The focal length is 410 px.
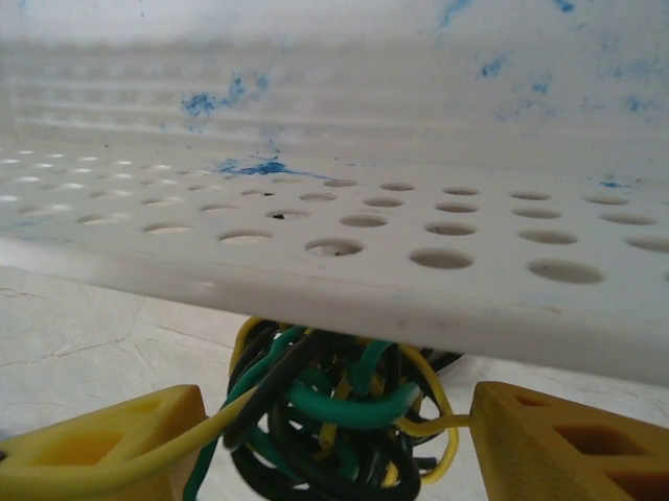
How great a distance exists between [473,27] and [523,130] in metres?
0.029

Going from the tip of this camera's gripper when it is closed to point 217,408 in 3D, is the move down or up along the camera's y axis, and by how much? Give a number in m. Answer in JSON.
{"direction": "down", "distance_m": 0.031}

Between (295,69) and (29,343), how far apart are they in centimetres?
19.4

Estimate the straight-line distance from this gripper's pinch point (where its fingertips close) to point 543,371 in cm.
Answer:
6.9

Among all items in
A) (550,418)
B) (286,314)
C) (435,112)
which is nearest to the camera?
(286,314)

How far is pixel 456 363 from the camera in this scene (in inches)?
5.20

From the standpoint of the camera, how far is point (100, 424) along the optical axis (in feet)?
0.238

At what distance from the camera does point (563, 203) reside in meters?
0.081

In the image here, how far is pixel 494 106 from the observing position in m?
0.106

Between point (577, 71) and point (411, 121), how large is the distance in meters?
0.041

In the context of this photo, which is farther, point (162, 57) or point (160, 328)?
point (160, 328)

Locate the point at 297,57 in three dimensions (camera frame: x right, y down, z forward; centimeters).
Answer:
(-1.0, -5.7, 12.1)

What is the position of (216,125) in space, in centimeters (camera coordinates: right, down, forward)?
(-3.7, -4.2, 13.6)

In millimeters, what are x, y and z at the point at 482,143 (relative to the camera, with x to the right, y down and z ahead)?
(41, -29, 109)

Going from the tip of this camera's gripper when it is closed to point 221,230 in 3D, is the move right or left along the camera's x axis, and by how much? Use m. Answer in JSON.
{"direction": "left", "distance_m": 0.019}

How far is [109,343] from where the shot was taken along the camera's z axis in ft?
0.610

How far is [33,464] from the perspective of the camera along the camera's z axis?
6.1cm

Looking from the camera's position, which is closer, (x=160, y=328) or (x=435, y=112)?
(x=435, y=112)

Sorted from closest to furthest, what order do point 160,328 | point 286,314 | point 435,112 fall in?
point 286,314 → point 435,112 → point 160,328

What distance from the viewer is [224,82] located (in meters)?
0.131

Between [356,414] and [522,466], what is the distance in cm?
2.9

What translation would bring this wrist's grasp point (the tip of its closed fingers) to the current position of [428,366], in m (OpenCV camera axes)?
(0.025, -0.004, 0.017)

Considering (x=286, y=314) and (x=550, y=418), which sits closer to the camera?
(x=286, y=314)

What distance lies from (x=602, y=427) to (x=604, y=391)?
0.201 ft

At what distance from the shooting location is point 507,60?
103 mm

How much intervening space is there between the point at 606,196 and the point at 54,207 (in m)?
0.112

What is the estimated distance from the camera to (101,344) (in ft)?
0.616
